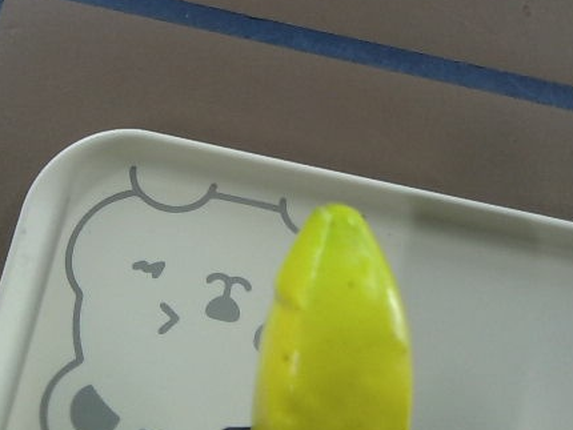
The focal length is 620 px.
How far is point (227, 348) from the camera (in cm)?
21.1
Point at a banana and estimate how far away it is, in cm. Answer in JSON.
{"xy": [333, 381], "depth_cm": 12.5}
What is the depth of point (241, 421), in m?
0.205
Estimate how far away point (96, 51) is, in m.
0.234
